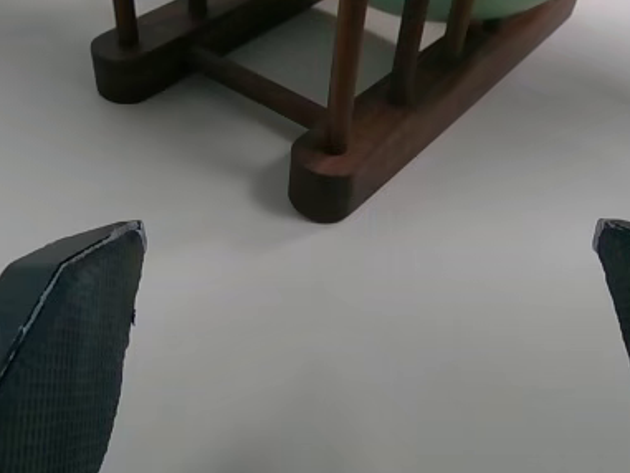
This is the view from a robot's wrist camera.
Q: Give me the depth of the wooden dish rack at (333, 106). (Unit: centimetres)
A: roughly 19.4 cm
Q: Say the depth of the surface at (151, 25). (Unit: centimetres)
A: roughly 25.3 cm
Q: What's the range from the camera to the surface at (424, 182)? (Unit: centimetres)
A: roughly 22.8 cm
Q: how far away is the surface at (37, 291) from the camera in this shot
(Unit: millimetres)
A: roughly 70 mm
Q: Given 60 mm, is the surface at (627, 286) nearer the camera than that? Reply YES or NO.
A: NO
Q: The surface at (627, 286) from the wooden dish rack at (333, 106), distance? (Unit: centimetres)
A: roughly 11.6 cm
